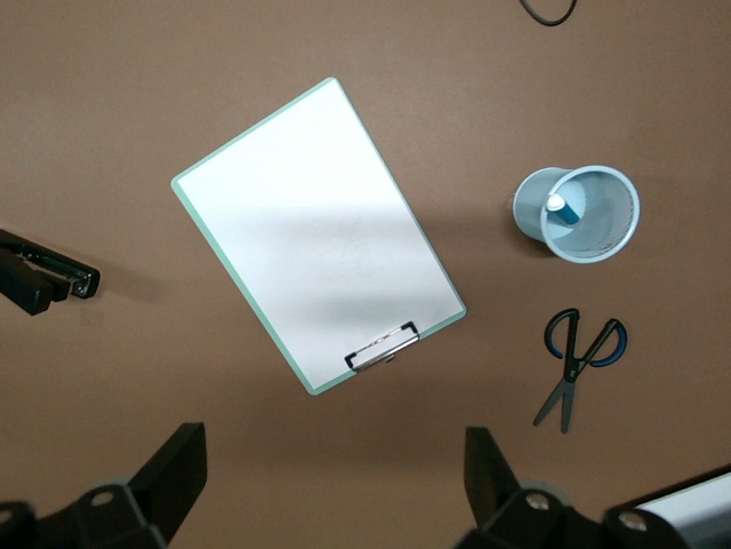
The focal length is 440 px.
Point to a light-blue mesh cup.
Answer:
(577,213)

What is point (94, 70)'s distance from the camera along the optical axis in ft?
1.573

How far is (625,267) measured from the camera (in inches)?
20.18

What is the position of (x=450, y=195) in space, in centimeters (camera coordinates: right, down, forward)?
(9.3, -9.2, 50.0)

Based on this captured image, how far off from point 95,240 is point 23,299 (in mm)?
101

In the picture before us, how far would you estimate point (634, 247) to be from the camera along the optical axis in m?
0.508

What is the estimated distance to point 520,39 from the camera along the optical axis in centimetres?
46.2

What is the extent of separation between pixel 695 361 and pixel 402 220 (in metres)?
0.400

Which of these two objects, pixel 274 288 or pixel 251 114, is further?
pixel 274 288

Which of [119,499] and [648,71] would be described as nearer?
[119,499]

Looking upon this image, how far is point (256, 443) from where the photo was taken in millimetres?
578

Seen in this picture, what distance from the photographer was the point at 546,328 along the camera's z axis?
0.531m

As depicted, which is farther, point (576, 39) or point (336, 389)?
point (336, 389)

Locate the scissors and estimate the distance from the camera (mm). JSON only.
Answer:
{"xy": [577, 365], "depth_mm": 539}

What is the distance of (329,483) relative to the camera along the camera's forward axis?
588 mm

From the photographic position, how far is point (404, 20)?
1.512ft

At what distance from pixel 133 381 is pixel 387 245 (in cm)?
37.0

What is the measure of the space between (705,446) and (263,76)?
703 mm

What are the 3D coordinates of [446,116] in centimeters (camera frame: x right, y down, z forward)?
(8.5, -17.5, 48.1)
